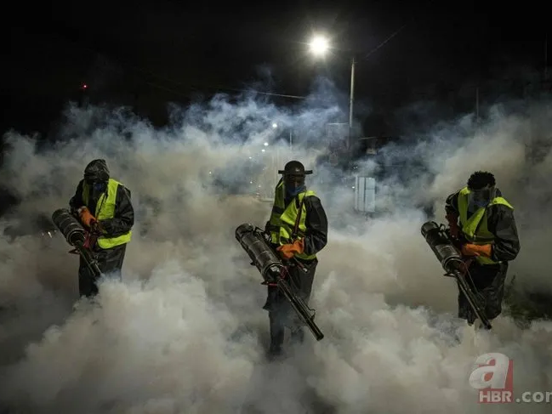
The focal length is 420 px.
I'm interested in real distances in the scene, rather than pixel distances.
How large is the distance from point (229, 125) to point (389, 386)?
41.0ft

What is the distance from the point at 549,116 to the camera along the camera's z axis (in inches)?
289

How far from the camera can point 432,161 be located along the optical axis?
11.0m

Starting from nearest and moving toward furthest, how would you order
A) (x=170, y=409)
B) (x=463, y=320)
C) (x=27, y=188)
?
1. (x=170, y=409)
2. (x=463, y=320)
3. (x=27, y=188)

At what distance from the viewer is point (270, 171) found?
23.4 m

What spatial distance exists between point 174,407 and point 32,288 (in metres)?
3.65

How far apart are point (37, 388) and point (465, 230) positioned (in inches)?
156

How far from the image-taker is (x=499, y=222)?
357cm

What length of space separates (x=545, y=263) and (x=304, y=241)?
4.96 metres

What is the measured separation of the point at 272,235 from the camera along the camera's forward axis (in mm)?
4110

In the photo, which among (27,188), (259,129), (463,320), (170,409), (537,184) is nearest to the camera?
(170,409)

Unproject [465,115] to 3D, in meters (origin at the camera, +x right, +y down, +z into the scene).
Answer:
(6.05, -2.93, 13.26)

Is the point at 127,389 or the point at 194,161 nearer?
the point at 127,389

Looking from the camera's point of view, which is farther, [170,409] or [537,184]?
[537,184]

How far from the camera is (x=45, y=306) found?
5220mm

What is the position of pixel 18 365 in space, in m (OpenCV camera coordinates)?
(-2.25, 1.39, 3.67)

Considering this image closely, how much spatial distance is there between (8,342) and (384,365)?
3.71 meters

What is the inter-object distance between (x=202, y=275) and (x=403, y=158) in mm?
9817

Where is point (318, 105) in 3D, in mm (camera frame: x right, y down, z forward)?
(1993, -4744, 19541)

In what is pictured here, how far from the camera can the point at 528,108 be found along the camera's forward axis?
798cm

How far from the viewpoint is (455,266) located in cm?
377

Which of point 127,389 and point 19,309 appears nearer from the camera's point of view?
point 127,389

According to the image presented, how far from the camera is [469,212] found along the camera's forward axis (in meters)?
3.90
